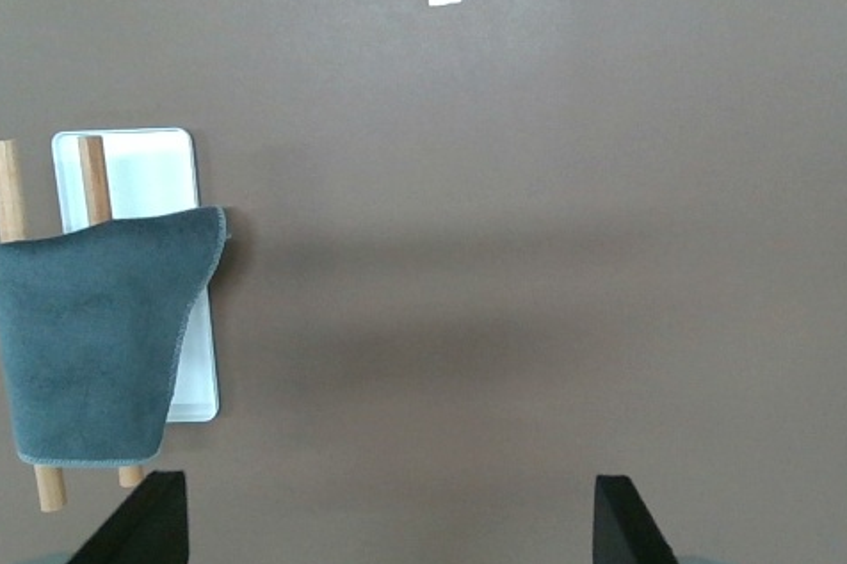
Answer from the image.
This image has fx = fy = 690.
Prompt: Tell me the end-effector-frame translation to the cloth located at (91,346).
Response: Left by 0.210 m, down by 0.038 m, forward by 0.269 m.

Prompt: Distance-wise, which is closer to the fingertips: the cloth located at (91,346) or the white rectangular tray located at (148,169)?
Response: The cloth.

